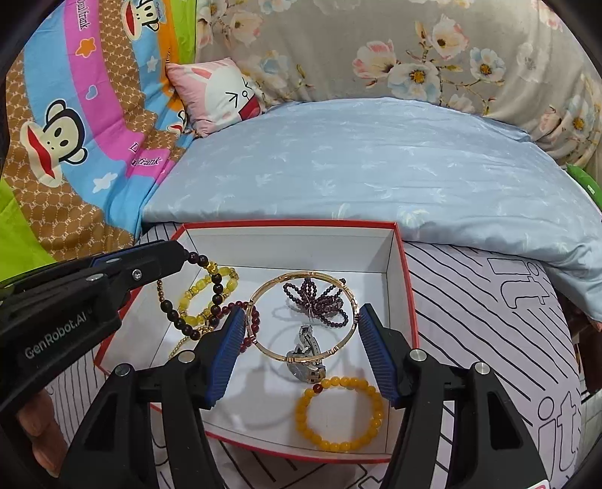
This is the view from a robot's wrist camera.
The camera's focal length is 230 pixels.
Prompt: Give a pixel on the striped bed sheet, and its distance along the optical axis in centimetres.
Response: (489, 320), 16.7 centimeters

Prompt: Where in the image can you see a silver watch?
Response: (301, 372)

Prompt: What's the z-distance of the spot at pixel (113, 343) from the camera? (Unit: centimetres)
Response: Approximately 13.8 centimeters

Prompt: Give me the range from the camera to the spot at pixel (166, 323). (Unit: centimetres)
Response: Approximately 21.0 centimeters

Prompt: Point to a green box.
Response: Can't see any green box

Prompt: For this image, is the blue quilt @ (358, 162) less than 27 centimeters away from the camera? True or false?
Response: False

